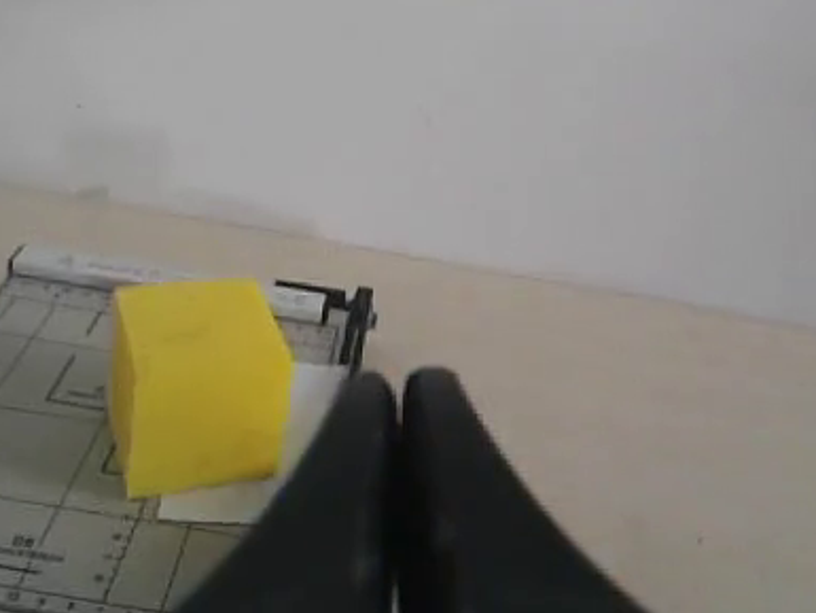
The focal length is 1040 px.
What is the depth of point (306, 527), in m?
0.083
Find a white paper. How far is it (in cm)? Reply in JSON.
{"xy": [219, 505], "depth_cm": 41.3}
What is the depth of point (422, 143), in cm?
66.3
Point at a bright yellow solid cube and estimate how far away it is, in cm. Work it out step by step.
Location: (200, 401)
Edge pixels: (195, 283), (206, 485)
Span in the image = √((206 - 195)² + (485 - 283)²) = 202 px
True span ≈ 8.1 cm
Distance from the camera = focal length · true span / span in the image = 1040 · 8.1 / 202 = 41.7 cm
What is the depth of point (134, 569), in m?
0.378
